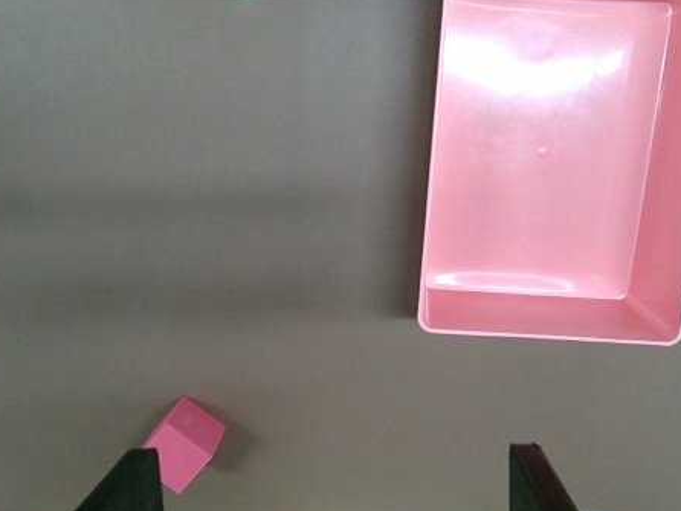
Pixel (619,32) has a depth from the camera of 54.3 cm.
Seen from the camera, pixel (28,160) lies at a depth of 61.3 cm.
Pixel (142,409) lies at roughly 67.8 cm from the camera.
